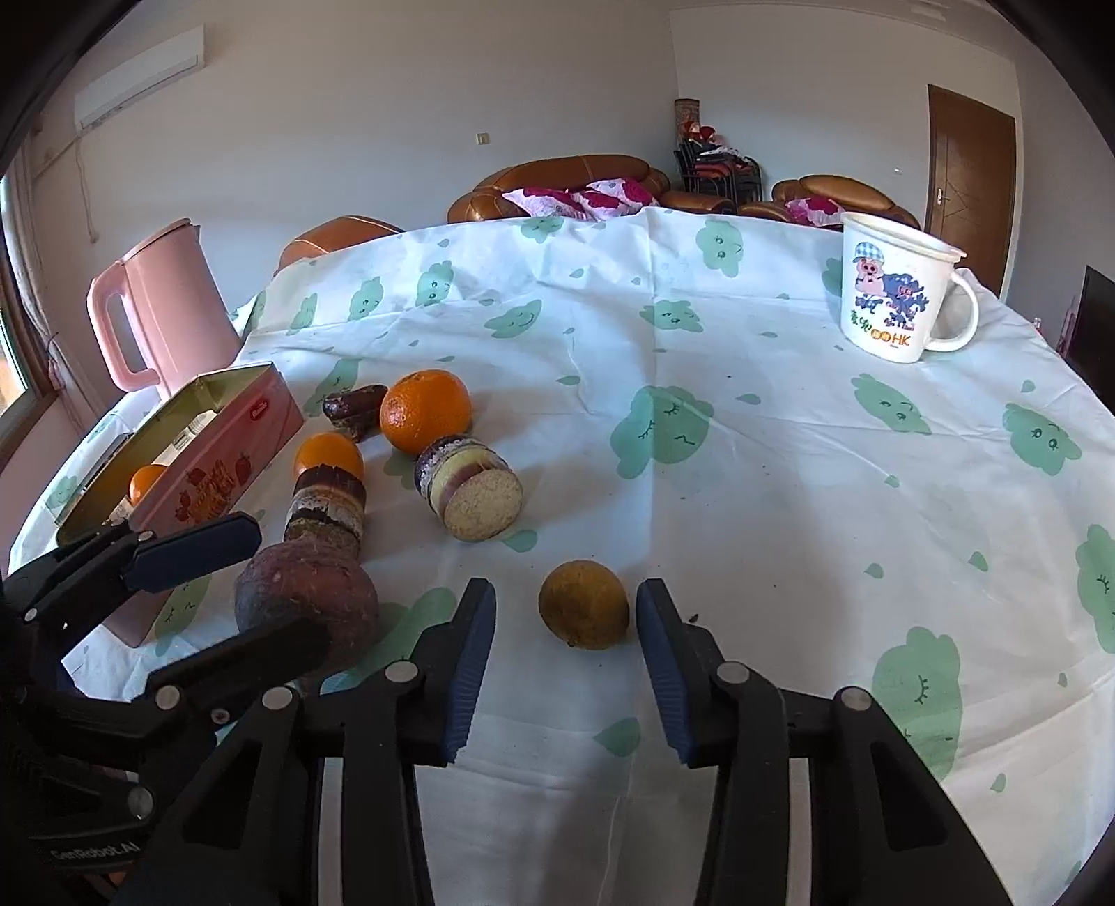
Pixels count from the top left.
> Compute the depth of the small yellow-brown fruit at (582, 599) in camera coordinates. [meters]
0.117
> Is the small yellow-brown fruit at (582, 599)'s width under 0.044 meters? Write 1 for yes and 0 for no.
1
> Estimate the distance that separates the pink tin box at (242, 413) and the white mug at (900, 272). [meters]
0.429
